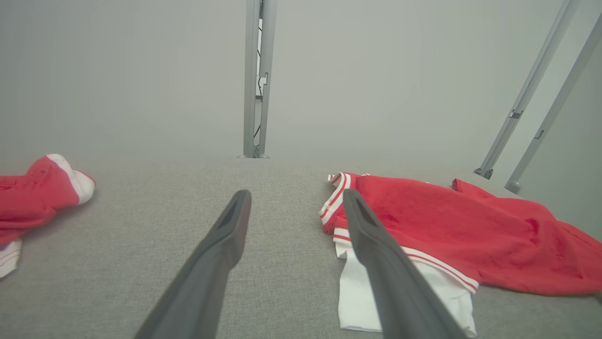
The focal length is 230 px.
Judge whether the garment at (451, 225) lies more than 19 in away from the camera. no
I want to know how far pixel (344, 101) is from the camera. about 29.6 in
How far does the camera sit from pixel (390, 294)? about 2.5 in
